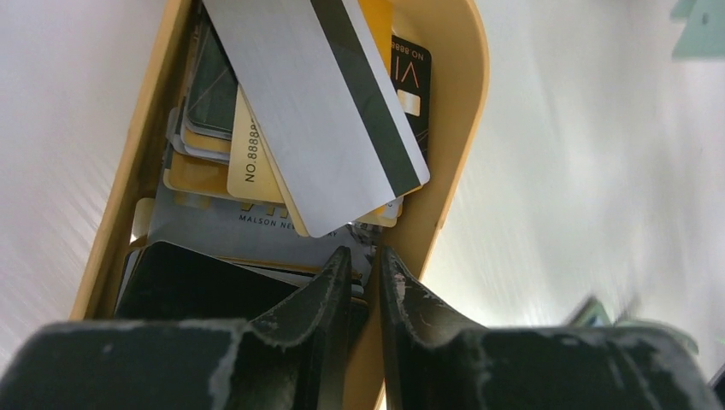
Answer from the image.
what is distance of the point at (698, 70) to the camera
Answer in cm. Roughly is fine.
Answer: approx. 26 centimetres
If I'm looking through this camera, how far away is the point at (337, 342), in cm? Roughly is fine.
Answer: approx. 9 centimetres
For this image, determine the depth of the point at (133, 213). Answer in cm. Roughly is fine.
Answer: approx. 11 centimetres
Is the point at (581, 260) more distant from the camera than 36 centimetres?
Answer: no
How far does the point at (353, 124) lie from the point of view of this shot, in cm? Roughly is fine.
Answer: approx. 13 centimetres
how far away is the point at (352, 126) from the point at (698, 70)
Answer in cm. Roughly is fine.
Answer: approx. 28 centimetres
